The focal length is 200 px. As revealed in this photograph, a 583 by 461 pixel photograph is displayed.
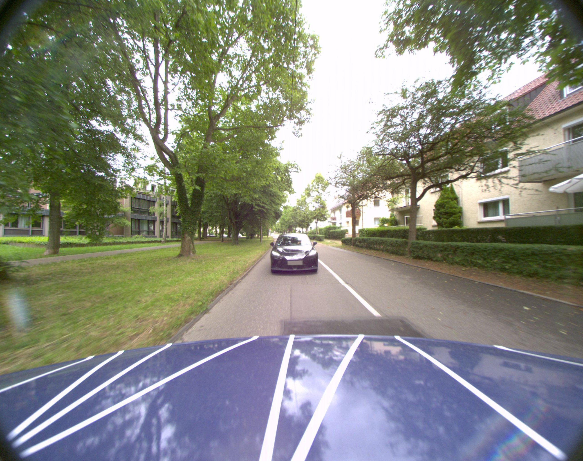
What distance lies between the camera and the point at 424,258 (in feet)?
31.0

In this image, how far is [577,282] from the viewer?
4749mm

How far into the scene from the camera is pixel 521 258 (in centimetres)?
581

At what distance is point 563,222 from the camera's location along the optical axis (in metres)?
8.52

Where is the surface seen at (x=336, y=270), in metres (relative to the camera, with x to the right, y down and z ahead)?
(1.89, 1.60, 8.76)

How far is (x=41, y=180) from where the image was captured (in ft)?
38.4

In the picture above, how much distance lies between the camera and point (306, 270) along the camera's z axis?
879cm

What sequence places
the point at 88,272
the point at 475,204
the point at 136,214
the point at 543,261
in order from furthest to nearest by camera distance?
1. the point at 136,214
2. the point at 475,204
3. the point at 88,272
4. the point at 543,261

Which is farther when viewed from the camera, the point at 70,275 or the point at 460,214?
the point at 460,214

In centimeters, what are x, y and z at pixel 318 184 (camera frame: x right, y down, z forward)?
(443, -824, 3541)

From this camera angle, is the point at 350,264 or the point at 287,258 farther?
the point at 350,264

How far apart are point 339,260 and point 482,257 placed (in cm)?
622

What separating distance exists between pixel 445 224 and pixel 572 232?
789 centimetres

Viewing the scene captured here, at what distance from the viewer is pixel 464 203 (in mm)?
14884

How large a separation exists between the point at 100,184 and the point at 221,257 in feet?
21.8

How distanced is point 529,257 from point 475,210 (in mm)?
10659

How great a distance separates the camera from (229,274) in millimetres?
7909

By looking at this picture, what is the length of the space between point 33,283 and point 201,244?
1957 cm

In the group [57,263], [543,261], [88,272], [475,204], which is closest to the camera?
[543,261]

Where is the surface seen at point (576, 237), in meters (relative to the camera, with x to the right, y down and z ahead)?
(10.14, 0.17, 7.31)

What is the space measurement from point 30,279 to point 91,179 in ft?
13.3

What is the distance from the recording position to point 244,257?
1284 cm
